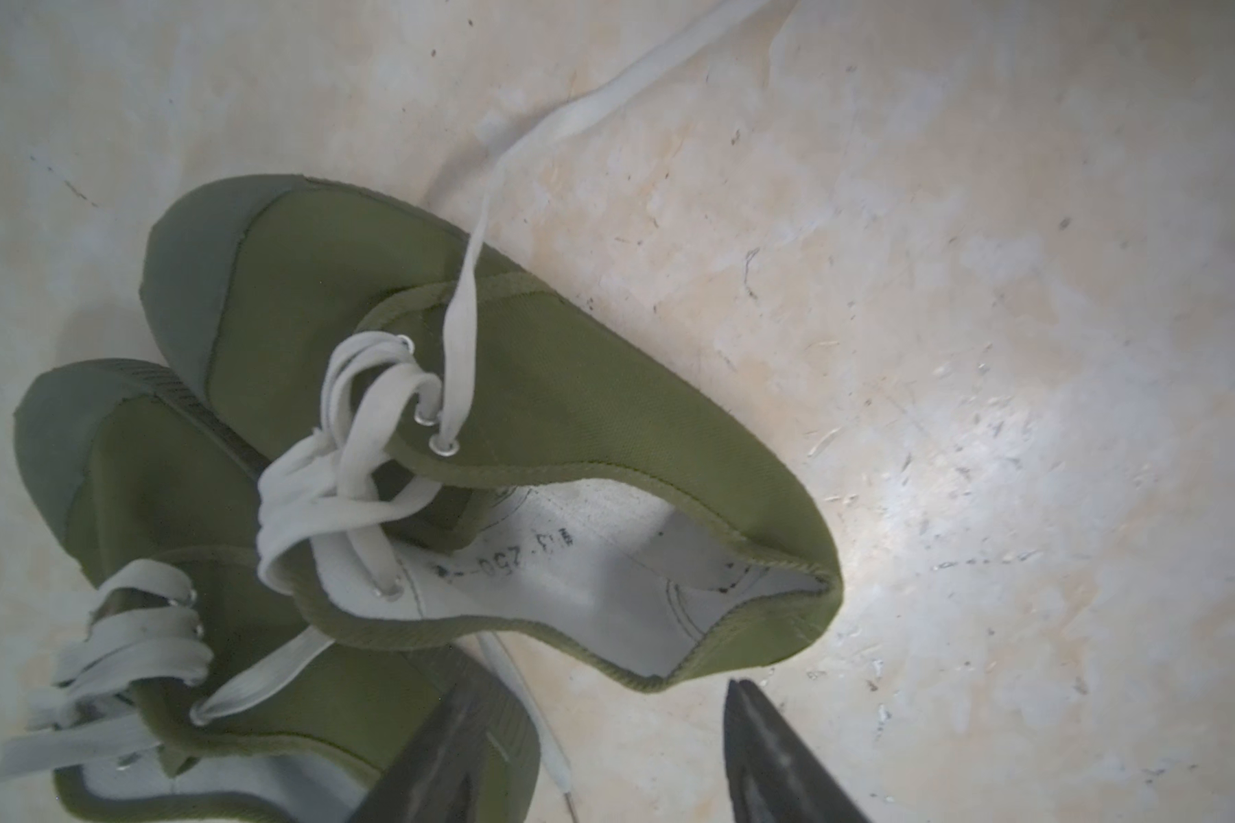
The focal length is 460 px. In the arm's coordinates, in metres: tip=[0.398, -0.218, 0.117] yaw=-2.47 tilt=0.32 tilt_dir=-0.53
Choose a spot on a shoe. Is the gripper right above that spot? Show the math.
Shoe: pixel (208, 710)
Where the gripper would land: (614, 526)
Gap right in the picture ≈ -0.124 m
Gap up in the picture ≈ -0.038 m
Picture right, in the arm's axes = (cos(yaw), sin(yaw)) = (cos(-2.47), sin(-2.47)) = (-0.783, -0.622)
Picture up, in the arm's axes = (-sin(yaw), cos(yaw)) = (0.622, -0.783)
Move = gap right × picture right + gap up × picture up = -0.124 × (-0.783, -0.622) + (-0.038) × (0.622, -0.783) = (0.073, 0.107) m
Target = tip + move = (0.398, -0.218) + (0.073, 0.107) = (0.471, -0.111) m
Distance to move = √(0.073² + 0.107²) = 0.130 m
Lined up (within 0.02 m)? 0.130 ≥ 0.02, so no
